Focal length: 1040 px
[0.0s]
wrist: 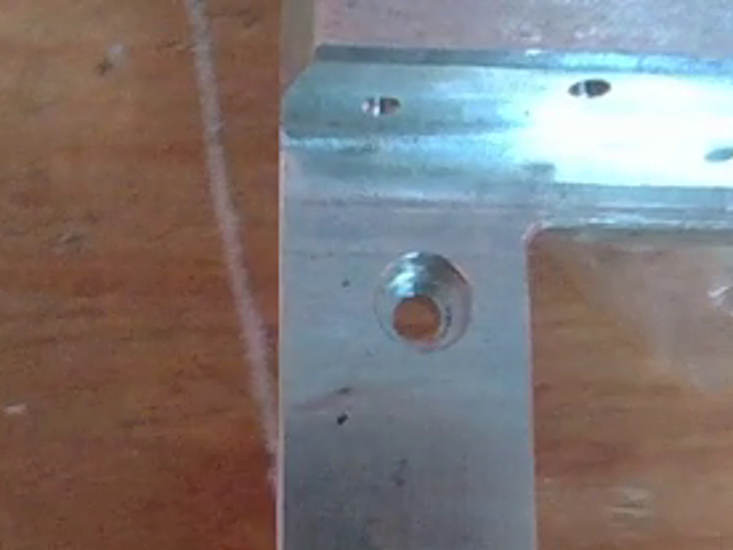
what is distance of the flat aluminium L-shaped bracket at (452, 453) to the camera 3.2 inches
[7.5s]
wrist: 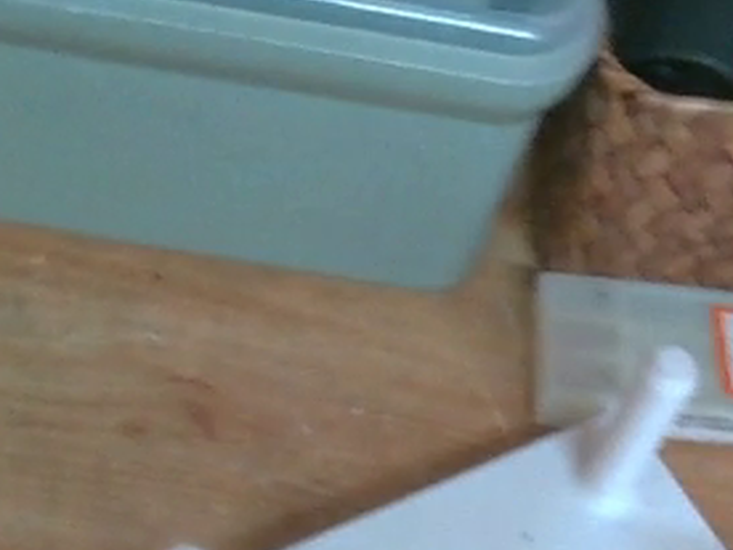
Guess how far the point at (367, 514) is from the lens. 11.4 inches
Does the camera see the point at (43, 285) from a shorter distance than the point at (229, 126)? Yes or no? No
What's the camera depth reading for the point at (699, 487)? 11.9 inches
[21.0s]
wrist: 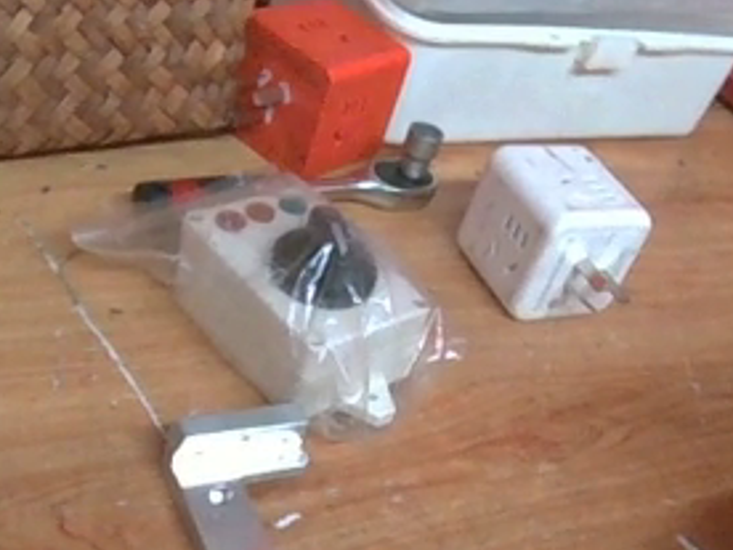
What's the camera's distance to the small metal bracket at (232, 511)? 12.6 inches
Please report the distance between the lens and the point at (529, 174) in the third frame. 17.4 inches
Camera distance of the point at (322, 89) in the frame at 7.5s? 10.1 inches
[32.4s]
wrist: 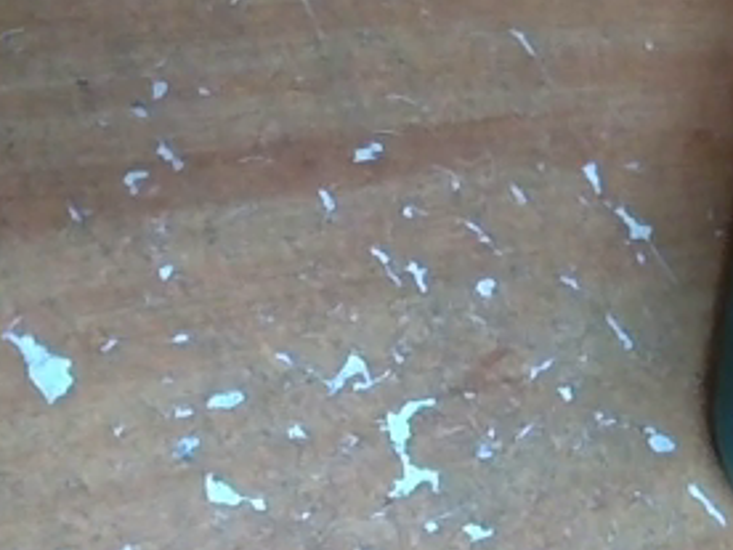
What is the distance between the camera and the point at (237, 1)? 10.7 inches
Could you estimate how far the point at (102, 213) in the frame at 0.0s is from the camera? 4.7 inches
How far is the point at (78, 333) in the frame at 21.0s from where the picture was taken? 14.8 inches
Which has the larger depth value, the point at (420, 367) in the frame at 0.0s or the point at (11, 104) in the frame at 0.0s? The point at (11, 104) in the frame at 0.0s
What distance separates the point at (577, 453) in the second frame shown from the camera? 11.4 inches
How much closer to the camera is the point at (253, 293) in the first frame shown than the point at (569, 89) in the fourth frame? 7.6 inches
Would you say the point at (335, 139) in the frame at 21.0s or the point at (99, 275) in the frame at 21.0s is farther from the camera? The point at (335, 139) in the frame at 21.0s
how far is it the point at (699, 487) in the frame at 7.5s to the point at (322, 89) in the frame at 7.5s 6.3 inches
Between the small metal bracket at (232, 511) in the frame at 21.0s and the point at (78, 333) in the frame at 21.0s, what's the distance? 3.9 inches
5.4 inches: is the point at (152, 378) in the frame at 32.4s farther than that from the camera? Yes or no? Yes
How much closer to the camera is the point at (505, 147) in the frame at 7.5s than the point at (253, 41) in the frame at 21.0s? 8.3 inches
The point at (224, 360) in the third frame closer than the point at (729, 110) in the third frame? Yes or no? Yes
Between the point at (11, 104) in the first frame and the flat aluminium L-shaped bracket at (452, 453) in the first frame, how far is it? 2.8 inches
